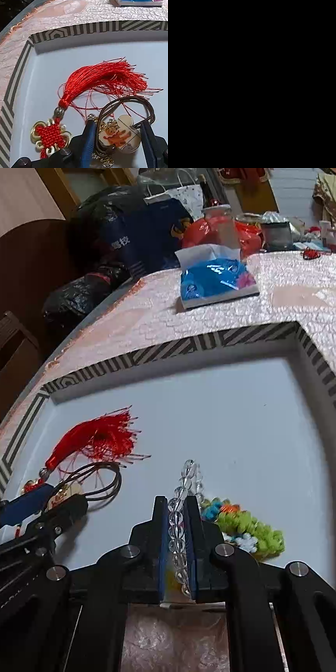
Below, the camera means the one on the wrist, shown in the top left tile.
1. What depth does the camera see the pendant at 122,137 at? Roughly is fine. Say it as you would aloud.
Eleven centimetres.
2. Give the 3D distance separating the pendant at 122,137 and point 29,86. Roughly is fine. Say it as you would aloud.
Fourteen centimetres.
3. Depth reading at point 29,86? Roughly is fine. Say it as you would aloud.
Nineteen centimetres.
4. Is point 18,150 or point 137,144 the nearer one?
Point 137,144.
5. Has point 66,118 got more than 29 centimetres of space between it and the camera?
No.
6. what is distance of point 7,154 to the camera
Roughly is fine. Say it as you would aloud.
Eleven centimetres.
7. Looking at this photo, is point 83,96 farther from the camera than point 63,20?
No.
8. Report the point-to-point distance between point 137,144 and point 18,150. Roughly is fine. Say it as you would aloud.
Twelve centimetres.
